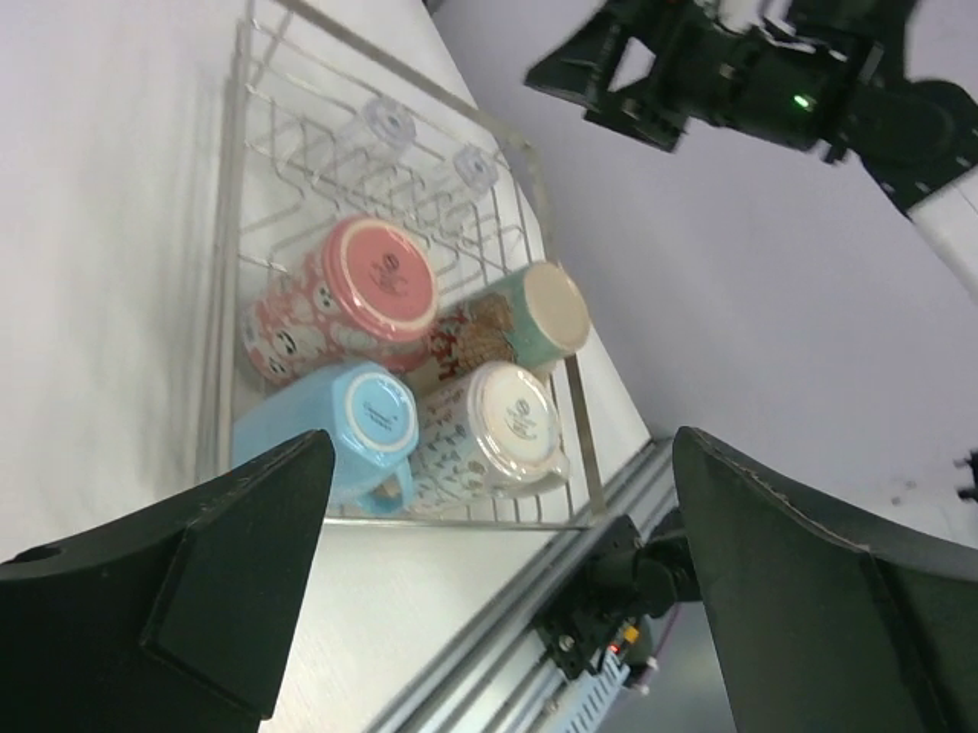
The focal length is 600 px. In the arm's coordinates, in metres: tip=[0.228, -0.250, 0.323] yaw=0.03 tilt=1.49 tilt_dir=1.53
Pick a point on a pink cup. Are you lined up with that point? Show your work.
Pink cup: at (361, 297)
Where the gripper would land if lowered straight down: (153, 621)
Offset right in the picture ~ 0.023 m
Offset up in the picture ~ 0.159 m
Picture right, in the arm's axes = (cos(yaw), sin(yaw)) = (cos(0.03), sin(0.03)) = (1.000, 0.030)
Picture up, in the arm's axes = (-sin(yaw), cos(yaw)) = (-0.030, 1.000)
Move = offset right * picture right + offset up * picture up = 0.023 * (1.000, 0.030) + 0.159 * (-0.030, 1.000) = (0.018, 0.160) m
Goal = tip + move = (0.228, -0.250) + (0.018, 0.160) = (0.246, -0.090) m
Length of the move = sqrt(0.018**2 + 0.160**2) = 0.161 m
Lined up (within 0.02 m)? 0.161 >= 0.02, so no
